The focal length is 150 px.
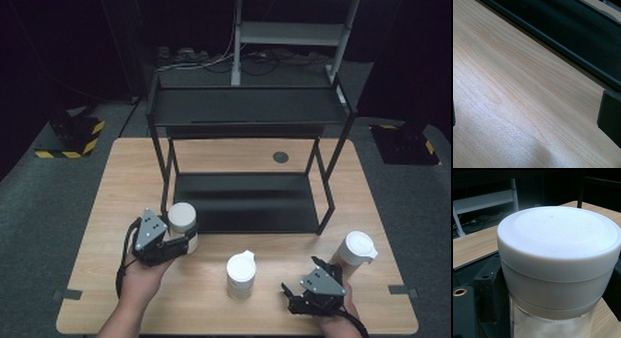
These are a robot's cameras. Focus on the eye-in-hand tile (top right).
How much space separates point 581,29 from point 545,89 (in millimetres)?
147

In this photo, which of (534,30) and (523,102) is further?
(534,30)

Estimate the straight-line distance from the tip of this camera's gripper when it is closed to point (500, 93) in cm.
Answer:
2.8

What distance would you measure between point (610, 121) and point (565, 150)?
0.162 ft

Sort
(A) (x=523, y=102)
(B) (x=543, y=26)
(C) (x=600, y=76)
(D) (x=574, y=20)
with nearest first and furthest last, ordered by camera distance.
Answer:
(A) (x=523, y=102) → (C) (x=600, y=76) → (B) (x=543, y=26) → (D) (x=574, y=20)

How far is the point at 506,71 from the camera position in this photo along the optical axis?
0.15 metres

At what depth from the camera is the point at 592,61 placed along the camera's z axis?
19.7 centimetres

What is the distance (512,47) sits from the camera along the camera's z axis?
6.87 inches

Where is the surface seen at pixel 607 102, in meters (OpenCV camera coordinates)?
(0.038, 0.010, 0.090)

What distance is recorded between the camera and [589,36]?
0.809 feet

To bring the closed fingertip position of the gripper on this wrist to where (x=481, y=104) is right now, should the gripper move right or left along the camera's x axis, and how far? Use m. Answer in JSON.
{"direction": "left", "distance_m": 0.034}

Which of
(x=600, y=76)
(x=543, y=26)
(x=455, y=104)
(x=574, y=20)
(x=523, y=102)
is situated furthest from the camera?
(x=574, y=20)

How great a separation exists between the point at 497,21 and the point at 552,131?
0.510ft

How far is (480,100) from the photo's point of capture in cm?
11.7

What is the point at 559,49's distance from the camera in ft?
0.64

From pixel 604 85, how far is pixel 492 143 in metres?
0.15

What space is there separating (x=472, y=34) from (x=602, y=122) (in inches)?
5.90

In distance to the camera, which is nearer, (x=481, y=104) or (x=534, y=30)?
(x=481, y=104)

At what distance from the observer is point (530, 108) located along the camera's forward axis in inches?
5.24

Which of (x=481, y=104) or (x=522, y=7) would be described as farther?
(x=522, y=7)

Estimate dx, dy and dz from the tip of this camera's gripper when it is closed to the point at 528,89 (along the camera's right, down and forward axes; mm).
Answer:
(1, -1, 33)

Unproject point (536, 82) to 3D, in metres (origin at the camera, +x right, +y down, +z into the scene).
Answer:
(-0.001, -0.001, 0.155)

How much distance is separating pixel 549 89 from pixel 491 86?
5.9cm

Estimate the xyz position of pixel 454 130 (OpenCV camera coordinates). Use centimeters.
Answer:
(-5.6, 3.2, 9.5)

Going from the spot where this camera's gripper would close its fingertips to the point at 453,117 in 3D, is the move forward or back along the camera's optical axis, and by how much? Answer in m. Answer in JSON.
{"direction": "back", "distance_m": 0.030}

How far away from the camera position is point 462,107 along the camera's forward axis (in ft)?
0.35

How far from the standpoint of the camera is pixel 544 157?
4.40 inches
